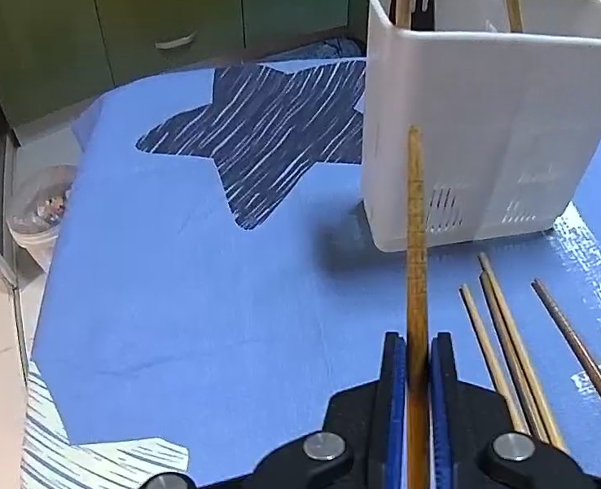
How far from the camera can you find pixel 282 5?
1.589 m

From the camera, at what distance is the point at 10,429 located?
3.136ft

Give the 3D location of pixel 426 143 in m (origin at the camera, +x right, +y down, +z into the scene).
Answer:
(0.062, -0.050, 0.240)

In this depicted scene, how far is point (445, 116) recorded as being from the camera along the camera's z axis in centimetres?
22.6

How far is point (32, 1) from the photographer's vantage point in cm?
119.8

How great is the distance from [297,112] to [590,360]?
0.295 meters

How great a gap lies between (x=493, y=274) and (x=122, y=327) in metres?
0.234

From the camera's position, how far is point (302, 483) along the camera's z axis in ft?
0.237

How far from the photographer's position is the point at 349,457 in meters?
0.078

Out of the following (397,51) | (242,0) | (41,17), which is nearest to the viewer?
(397,51)

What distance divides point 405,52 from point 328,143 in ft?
0.611

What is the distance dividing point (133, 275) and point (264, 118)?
17.3 centimetres

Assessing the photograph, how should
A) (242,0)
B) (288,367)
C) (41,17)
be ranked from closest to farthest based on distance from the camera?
1. (288,367)
2. (41,17)
3. (242,0)

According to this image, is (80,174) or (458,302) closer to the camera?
(458,302)

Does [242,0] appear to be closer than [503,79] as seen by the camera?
No

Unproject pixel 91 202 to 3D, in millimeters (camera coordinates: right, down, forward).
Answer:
(-162, -30, 361)

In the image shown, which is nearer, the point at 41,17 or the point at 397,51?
the point at 397,51

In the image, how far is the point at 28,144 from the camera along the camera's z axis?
61.05 inches

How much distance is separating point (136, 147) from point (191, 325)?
0.582 ft

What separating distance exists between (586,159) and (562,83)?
0.072m

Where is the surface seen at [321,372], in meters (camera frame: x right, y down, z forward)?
(0.010, 0.070, 0.269)

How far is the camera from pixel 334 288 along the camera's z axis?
0.991 ft

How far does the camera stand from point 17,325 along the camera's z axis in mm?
1124
